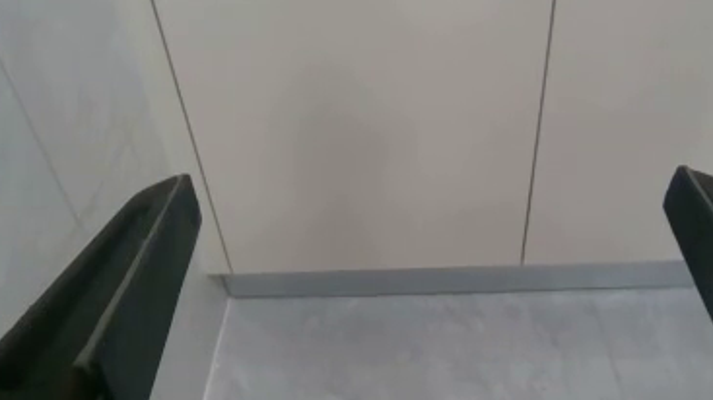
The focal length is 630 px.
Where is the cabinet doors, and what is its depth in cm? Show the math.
Pixel: (350, 59)
Edge pixels: (175, 67), (544, 67)
Size in the image = 544 - 175 = 369 px
Physical size ≈ 39.0 cm
Depth = focal length * physical size / size in the image = 630 * 39.0 / 369 = 66.6 cm
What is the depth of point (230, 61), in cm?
66.1
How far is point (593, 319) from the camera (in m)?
0.919
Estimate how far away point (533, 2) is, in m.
0.623
